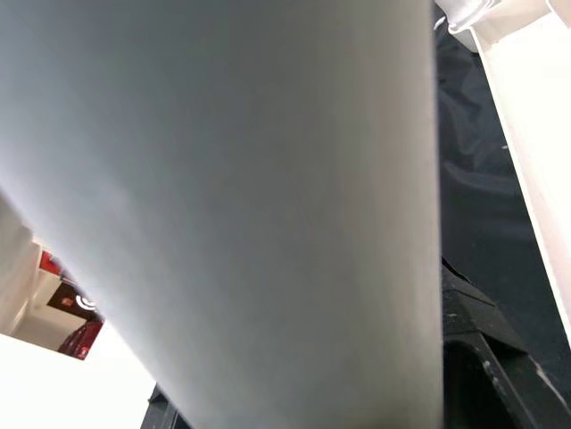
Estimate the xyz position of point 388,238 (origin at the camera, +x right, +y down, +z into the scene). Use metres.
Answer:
(0.014, 0.004, 0.051)

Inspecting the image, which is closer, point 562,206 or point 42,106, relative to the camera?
point 42,106

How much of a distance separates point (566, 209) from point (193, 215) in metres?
0.24

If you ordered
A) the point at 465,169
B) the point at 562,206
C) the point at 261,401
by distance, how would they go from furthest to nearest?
the point at 465,169
the point at 562,206
the point at 261,401

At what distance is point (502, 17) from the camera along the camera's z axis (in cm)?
31.6

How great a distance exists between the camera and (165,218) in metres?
0.05

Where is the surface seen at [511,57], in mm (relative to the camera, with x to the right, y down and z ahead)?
(191, -129, 303)

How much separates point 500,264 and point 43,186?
249 mm

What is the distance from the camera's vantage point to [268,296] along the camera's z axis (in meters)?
0.05

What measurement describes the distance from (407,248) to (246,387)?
35 mm

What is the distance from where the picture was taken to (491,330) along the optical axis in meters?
0.07

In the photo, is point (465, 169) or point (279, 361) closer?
point (279, 361)

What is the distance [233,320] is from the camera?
5.3 centimetres

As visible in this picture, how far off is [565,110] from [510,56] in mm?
90

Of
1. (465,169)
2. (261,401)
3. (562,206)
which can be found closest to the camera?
(261,401)

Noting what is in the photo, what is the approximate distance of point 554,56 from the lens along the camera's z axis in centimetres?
26.9

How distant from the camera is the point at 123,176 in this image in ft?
0.15

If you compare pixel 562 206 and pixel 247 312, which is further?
pixel 562 206

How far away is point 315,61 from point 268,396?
5.3 cm

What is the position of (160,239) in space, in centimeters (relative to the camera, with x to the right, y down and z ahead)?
(-1.6, 0.4, 4.7)

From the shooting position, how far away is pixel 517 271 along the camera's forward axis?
0.705 ft

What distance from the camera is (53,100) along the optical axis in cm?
4.3

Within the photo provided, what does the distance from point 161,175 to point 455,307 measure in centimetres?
5.9
